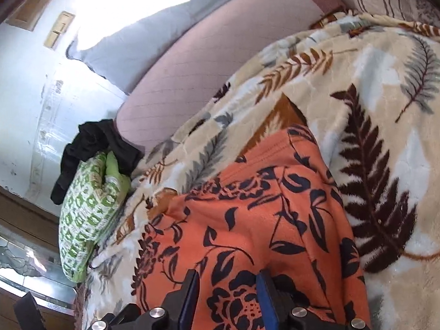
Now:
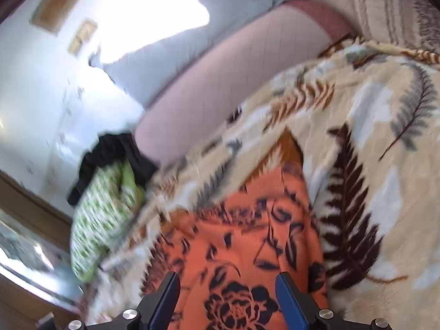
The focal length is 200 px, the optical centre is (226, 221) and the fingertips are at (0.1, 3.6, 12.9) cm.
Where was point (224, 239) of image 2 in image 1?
[226, 218]
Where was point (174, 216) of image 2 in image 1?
[161, 199]
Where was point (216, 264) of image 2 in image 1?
[219, 251]
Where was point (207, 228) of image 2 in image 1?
[201, 207]
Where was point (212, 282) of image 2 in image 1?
[214, 273]
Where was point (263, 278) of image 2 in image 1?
[285, 264]
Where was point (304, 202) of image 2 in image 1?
[321, 167]
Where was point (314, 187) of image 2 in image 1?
[327, 152]
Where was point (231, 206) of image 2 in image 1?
[228, 179]
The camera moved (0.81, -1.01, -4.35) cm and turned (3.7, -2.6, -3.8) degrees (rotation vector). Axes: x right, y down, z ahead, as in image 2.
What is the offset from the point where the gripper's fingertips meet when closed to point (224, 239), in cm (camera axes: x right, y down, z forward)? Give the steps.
Match in image 1: (226, 218)
Lens distortion: too large to triangulate
Depth by eye ≈ 21.8 cm
Right of the camera = (x − centre x) × depth ÷ focal length = (224 − 226) × 21.8 ÷ 200 = -0.2 cm
Down from the camera = (y − centre y) × depth ÷ focal length = (239 − 221) × 21.8 ÷ 200 = 2.0 cm
Offset = (right, down, depth) − fingertips = (-0.2, 2.0, 21.8) − (0.1, 3.6, 12.9) = (-0.3, -1.6, 8.9) cm
Between the fingers? no
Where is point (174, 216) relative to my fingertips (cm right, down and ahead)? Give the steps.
Match in image 1: (161, 199)
Lens distortion: small
With the camera's turn undone = (161, 199) rotated by (-3.7, 2.6, 3.8) degrees = (172, 208)
Shift in y = 208 − 216 = -8 px, too small to triangulate
Depth by eye ≈ 31.2 cm
Right of the camera = (x − centre x) × depth ÷ focal length = (174 − 226) × 31.2 ÷ 200 = -8.1 cm
Down from the camera = (y − centre y) × depth ÷ focal length = (216 − 221) × 31.2 ÷ 200 = -0.8 cm
Offset = (right, down, depth) − fingertips = (-8.1, -0.8, 31.2) − (0.1, 3.6, 12.9) = (-8.2, -4.4, 18.3) cm
Between the fingers? no
